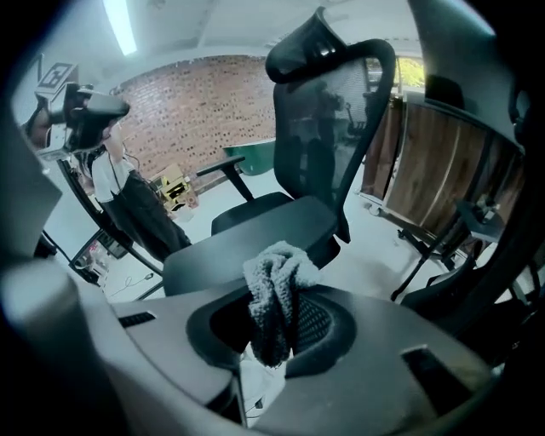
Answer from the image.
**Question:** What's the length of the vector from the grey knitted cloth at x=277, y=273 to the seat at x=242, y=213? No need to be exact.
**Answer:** The seat at x=242, y=213 lies at a distance from the grey knitted cloth at x=277, y=273 of about 627 mm.

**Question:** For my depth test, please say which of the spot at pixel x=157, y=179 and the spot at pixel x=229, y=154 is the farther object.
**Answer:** Of the spot at pixel x=157, y=179 and the spot at pixel x=229, y=154, the one farther from the camera is the spot at pixel x=229, y=154.

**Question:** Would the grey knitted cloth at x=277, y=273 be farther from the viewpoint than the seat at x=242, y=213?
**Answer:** nope

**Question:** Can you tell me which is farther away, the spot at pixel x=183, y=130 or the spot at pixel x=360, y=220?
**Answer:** Between the spot at pixel x=183, y=130 and the spot at pixel x=360, y=220, the one lying at greater depth is the spot at pixel x=183, y=130.

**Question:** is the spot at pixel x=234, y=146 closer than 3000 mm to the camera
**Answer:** yep

